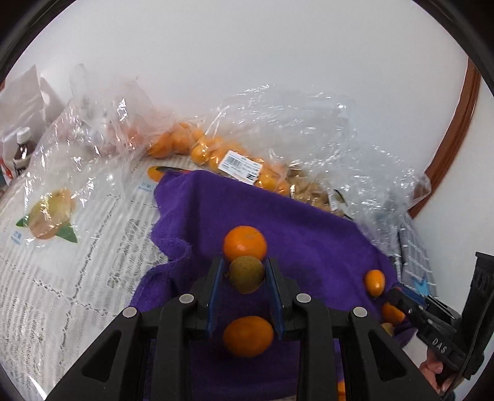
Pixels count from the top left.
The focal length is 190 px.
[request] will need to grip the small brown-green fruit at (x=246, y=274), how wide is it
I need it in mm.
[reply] I'd estimate 24 mm.
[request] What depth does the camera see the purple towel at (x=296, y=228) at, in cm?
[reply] I'd say 25.2 cm.
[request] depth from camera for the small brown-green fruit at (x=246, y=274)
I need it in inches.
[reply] It's roughly 4.5 in from the lens.
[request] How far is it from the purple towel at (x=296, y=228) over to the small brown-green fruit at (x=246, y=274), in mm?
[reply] That's roughly 156 mm.
